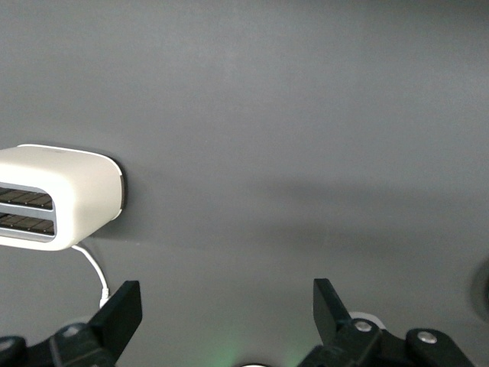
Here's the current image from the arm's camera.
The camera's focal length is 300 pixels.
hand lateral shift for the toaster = 256 mm left
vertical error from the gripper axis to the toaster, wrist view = 27 mm up
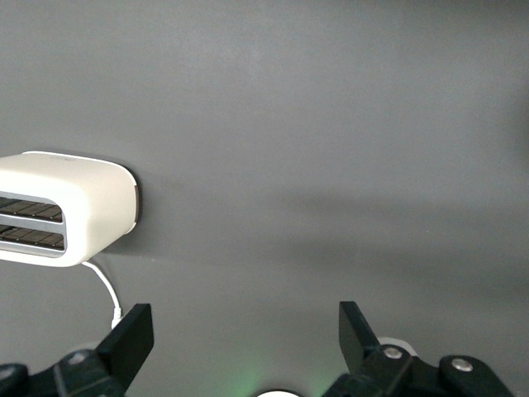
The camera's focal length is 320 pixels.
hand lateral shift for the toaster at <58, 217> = 283 mm left
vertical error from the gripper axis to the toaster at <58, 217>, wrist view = 16 mm up
